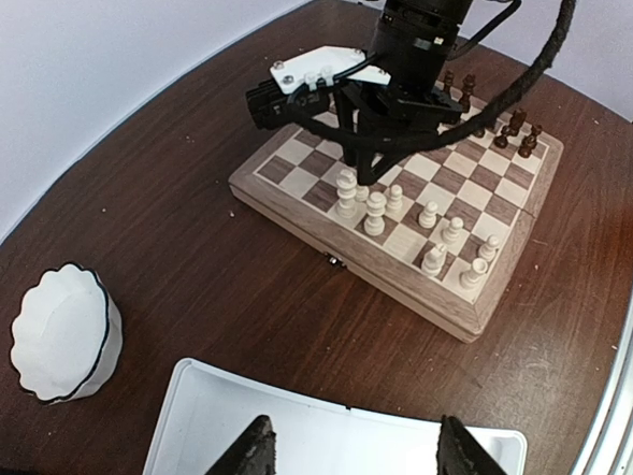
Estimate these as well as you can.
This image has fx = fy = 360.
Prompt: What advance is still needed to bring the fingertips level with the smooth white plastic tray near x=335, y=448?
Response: 103 millimetres

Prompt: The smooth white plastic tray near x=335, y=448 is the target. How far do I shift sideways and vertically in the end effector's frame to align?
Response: Left 16 millimetres, down 161 millimetres

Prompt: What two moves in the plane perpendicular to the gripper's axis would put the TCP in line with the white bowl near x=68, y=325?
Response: Left 300 millimetres, down 107 millimetres

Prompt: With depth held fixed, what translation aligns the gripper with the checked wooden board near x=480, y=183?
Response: Right 127 millimetres, up 1 millimetre

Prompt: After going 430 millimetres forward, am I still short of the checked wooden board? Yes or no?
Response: No

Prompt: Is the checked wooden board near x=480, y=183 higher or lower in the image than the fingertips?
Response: Higher

